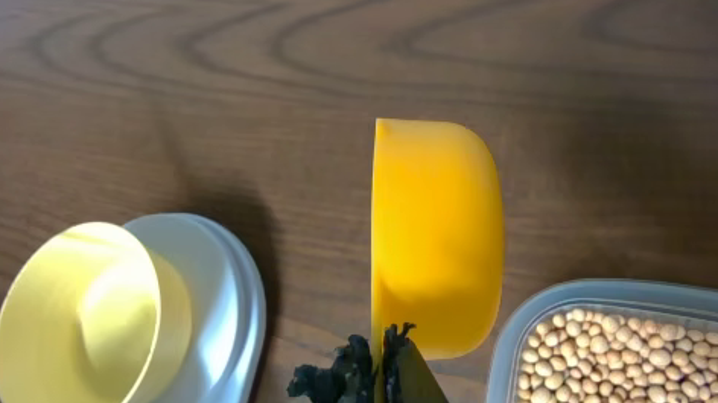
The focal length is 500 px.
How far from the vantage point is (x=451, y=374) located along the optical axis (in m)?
0.285

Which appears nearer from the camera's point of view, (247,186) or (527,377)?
(527,377)

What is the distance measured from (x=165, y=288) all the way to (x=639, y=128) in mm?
293

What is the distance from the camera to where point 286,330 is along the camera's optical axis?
1.064ft

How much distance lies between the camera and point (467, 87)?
1.117 ft

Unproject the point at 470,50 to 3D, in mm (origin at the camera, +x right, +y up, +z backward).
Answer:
(79, 106, -349)

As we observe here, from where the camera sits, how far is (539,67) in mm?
329

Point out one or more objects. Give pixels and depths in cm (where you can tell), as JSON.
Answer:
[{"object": "beans", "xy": [673, 390], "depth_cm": 20.7}, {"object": "scoop", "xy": [437, 231]}]

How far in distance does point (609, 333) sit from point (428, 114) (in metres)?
0.184

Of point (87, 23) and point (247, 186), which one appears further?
point (87, 23)

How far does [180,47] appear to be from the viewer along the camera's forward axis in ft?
1.443

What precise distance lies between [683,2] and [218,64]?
13.56 inches

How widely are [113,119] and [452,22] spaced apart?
0.990ft

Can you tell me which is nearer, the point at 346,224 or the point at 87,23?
the point at 346,224

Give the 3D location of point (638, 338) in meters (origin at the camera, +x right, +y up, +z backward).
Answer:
(0.124, -0.061, -0.215)

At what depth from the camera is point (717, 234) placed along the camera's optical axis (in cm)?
26.5

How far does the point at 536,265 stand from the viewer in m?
0.289

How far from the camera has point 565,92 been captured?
31.8cm
